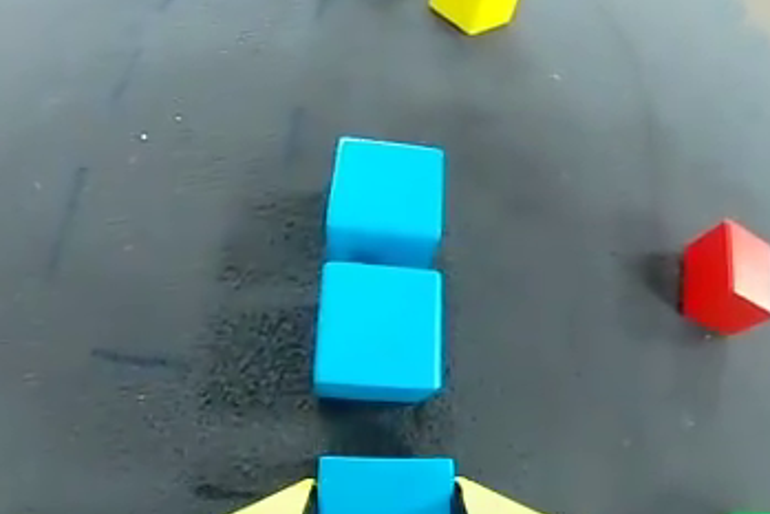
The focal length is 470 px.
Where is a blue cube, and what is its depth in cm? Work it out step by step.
Location: (389, 184)
Opposite edges: (330, 197), (442, 208)
Size in pixels = √((442 − 330)² + (208 − 197)²) = 113 px
True size ≈ 3.1 cm
Depth = focal length × true size / size in pixels = 470 × 3.1 / 113 = 12.9 cm
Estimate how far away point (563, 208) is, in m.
0.164
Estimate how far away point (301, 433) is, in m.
0.130
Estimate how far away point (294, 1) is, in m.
0.188
